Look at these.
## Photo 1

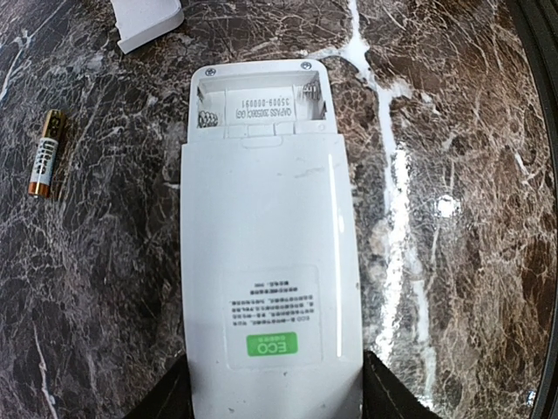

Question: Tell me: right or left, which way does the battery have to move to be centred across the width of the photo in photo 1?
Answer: Right.

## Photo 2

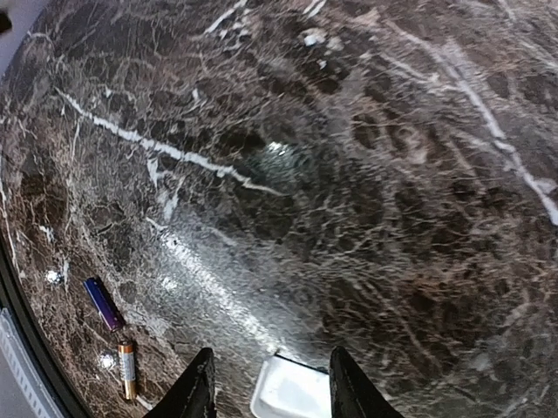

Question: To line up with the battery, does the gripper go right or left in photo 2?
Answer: Left.

